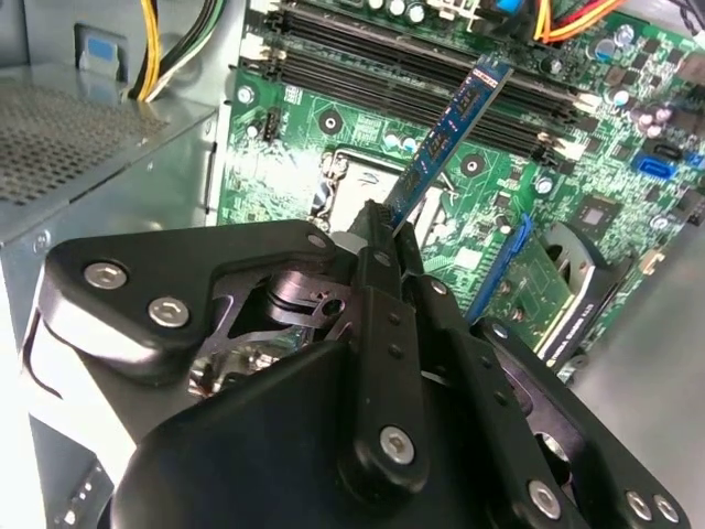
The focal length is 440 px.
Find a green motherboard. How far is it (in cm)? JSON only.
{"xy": [588, 143], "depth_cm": 21.2}
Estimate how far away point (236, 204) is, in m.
0.25
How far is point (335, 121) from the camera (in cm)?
21.8
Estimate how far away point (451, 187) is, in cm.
22.8
